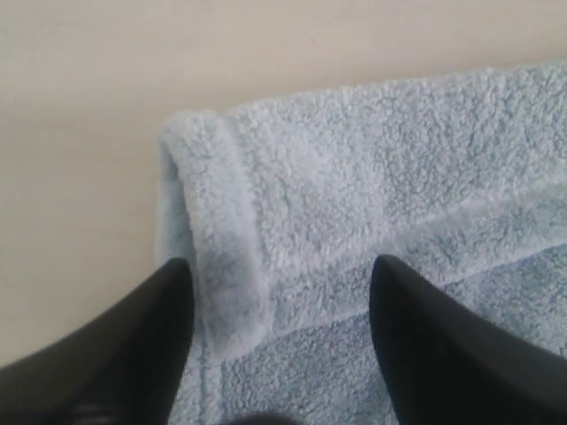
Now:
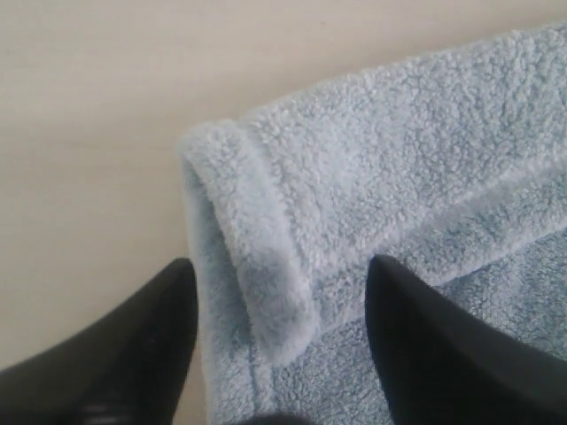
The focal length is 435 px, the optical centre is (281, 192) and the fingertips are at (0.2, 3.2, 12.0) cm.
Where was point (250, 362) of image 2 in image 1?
[201, 364]
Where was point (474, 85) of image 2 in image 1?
[445, 113]
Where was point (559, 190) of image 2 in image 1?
[515, 222]
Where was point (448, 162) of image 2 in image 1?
[414, 183]
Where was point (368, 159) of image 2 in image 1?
[341, 167]
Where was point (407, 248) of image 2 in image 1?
[367, 260]
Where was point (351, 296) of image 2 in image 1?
[308, 300]
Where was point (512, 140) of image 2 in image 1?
[476, 169]
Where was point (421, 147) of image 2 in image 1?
[389, 166]
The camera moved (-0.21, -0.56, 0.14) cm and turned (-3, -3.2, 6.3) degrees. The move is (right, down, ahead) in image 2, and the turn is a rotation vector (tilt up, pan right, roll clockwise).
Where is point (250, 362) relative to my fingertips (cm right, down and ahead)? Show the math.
Match in image 1: (201, 364)
Lens distortion: small
With the camera's turn undone = (201, 364) rotated by (3, 3.2, -6.3) degrees = (245, 343)
Parallax in y = 343 - 362 = -19 px
Pixels from centre = 343 - 192 = 151 px
Depth = (focal length * move down - pixels from centre * move ahead) / parallax = (435 * (-0.56) - 151 * 0.14) / (-19) = (-243.6 - 21.14) / (-19) = -264.74 / (-19) = 13.9 cm
Right of the camera = (x - centre x) * depth / focal length = (250 - 281) * 13.9 / 435 = -1.0 cm
Down from the camera = (y - centre y) * depth / focal length = (362 - 192) * 13.9 / 435 = 5.4 cm
Offset = (right, down, depth) - fingertips = (-1.0, 5.4, 13.9) - (0.2, 3.2, 12.0) = (-1.2, 2.2, 1.9) cm
Between the fingers? no
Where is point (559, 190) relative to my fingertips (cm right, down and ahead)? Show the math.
Match in image 1: (515, 222)
Lens distortion: small, but the shift is too small to rely on once the turn is undone
Depth by eye ≈ 14.7 cm
Right of the camera = (x - centre x) * depth / focal length = (559 - 281) * 14.7 / 435 = 9.4 cm
Down from the camera = (y - centre y) * depth / focal length = (190 - 192) * 14.7 / 435 = -0.1 cm
Offset = (right, down, depth) - fingertips = (9.4, -0.1, 14.7) - (0.2, 3.2, 12.0) = (9.2, -3.3, 2.7) cm
Between the fingers? no
